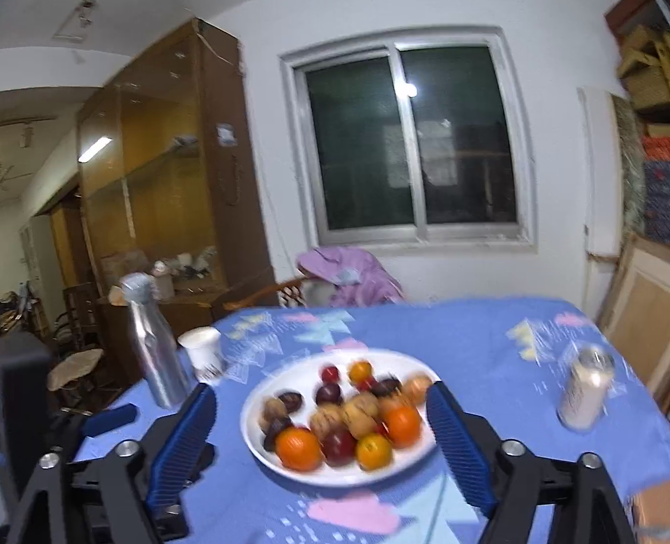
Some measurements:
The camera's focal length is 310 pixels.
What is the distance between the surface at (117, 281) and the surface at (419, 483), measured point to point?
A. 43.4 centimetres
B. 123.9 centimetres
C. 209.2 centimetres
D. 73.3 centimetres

C.

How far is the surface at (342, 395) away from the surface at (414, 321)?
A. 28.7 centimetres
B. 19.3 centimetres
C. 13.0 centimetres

A.

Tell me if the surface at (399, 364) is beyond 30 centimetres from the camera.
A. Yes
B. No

A.

